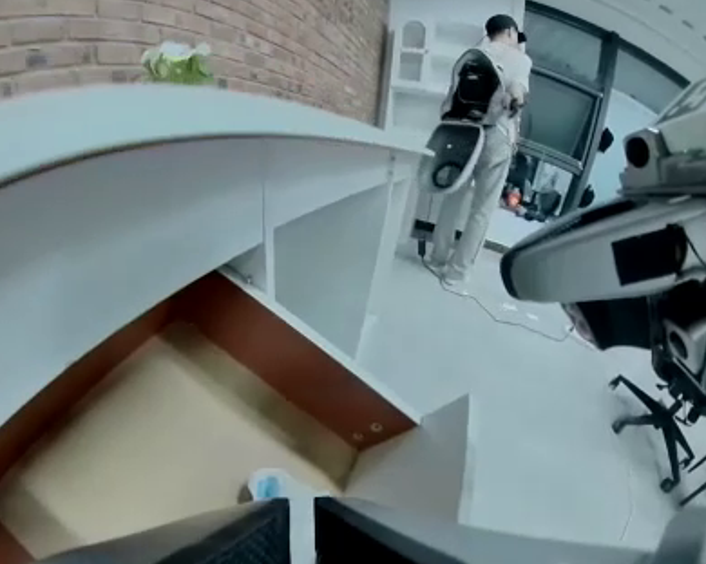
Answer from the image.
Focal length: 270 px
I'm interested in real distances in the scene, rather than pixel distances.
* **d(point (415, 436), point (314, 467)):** 10.7 cm
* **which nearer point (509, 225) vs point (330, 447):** Point (330, 447)
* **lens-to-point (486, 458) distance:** 75.8 cm
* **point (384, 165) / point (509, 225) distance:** 278.4 cm
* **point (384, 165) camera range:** 61.3 cm
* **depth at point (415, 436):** 21.8 cm
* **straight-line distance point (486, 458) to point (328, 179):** 93.1 cm
